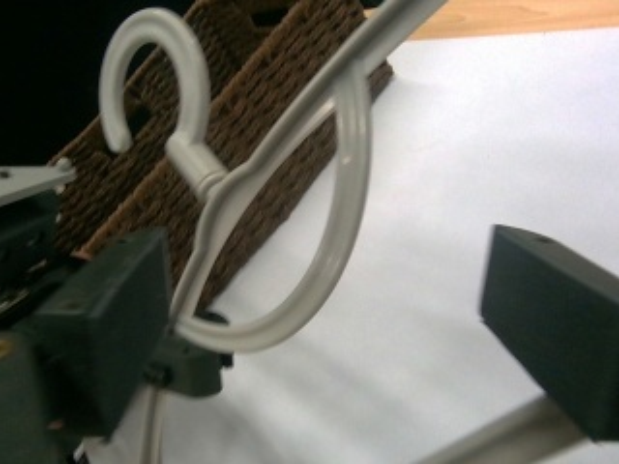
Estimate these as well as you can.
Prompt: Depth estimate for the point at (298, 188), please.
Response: 380 mm

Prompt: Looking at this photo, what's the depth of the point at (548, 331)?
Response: 78 mm

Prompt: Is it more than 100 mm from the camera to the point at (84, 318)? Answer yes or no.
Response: no

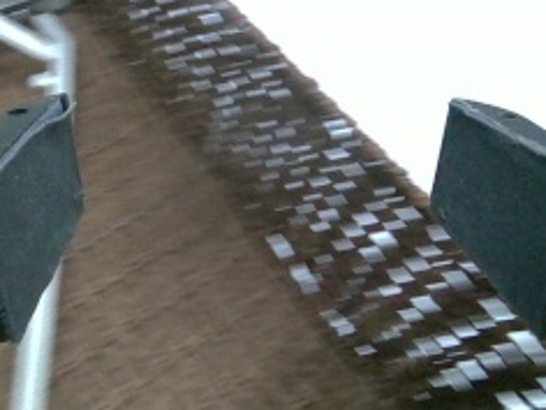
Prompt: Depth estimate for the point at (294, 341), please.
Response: 266 mm

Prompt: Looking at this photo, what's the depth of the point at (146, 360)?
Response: 242 mm

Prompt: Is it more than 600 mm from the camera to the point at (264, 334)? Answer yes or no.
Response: no

